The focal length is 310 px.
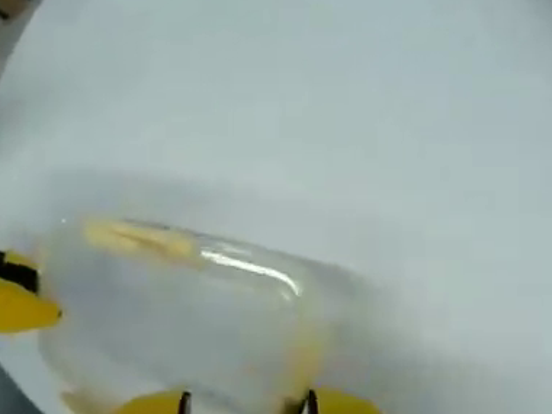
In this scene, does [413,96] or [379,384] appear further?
[413,96]

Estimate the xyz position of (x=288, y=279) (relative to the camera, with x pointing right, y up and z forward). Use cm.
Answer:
(0.8, -4.5, 18.9)

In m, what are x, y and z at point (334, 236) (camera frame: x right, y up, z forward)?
(0.037, -0.017, 0.188)

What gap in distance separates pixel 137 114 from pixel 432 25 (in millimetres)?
268

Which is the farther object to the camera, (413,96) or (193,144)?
(193,144)

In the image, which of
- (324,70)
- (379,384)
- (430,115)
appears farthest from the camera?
(324,70)

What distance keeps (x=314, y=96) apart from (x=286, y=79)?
27 millimetres

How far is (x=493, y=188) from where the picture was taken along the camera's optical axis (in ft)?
0.538

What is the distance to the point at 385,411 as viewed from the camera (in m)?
0.155

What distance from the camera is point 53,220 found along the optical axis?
0.882 feet

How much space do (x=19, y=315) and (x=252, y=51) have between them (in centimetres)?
24.8

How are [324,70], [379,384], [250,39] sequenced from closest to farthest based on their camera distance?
[379,384]
[324,70]
[250,39]

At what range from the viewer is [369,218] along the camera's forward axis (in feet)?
0.602

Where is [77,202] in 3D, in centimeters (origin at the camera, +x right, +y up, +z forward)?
(-19.4, 1.0, 25.9)

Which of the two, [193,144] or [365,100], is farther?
[193,144]

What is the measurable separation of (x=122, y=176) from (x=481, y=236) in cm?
27.9

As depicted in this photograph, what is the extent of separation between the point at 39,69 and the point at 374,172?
523mm

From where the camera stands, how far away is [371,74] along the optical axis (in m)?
0.201

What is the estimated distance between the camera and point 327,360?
0.173 metres

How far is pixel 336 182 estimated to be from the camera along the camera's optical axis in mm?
194

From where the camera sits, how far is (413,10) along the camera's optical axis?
201 millimetres

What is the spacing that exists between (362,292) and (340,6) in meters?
0.228

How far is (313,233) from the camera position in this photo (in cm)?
19.2
